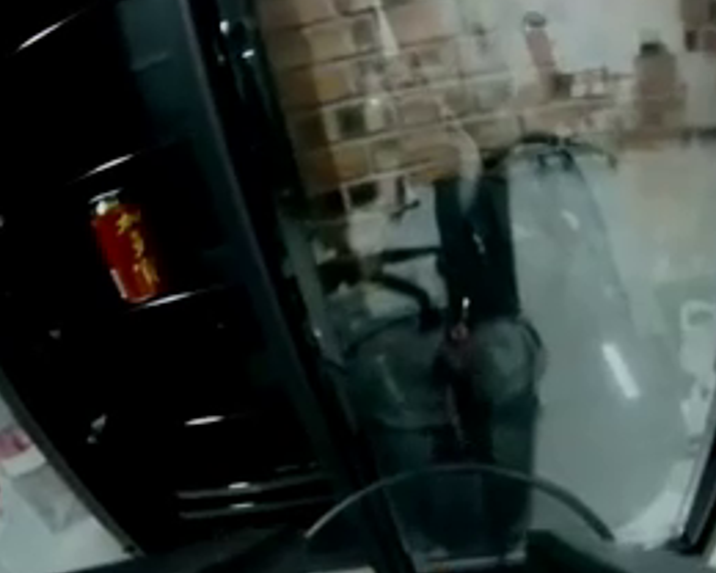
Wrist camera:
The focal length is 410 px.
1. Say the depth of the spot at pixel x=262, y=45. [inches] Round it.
9 inches
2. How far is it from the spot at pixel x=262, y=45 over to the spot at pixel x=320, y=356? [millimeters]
195 millimeters
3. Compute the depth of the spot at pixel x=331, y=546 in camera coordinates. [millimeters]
466 millimeters
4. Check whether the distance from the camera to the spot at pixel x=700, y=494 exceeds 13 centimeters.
yes
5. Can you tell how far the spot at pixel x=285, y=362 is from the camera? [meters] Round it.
0.27 meters
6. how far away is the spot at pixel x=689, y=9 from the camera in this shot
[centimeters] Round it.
18 centimeters
